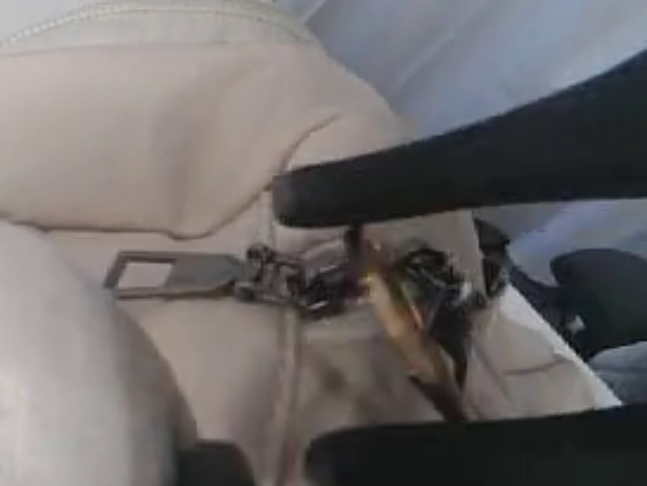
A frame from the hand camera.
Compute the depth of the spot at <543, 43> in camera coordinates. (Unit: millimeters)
Around 2461 millimeters
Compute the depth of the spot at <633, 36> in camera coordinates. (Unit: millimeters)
Around 2369 millimeters
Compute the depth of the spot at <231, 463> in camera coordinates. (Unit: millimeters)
Around 107 millimeters
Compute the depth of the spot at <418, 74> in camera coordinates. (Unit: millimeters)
Around 2617 millimeters
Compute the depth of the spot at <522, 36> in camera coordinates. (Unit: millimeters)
Around 2480 millimeters
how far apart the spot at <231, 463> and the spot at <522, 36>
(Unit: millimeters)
Around 2449 millimeters
